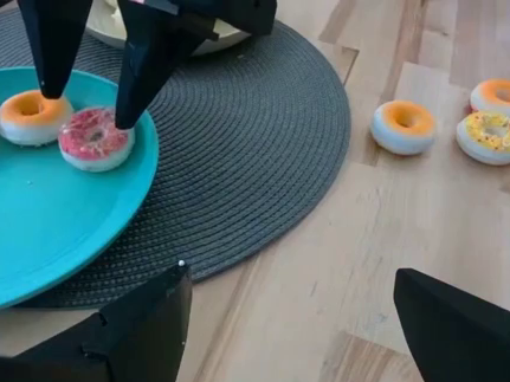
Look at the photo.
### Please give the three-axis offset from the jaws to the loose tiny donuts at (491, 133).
Looks like 163 millimetres to the right, 16 millimetres up and 199 millimetres forward.

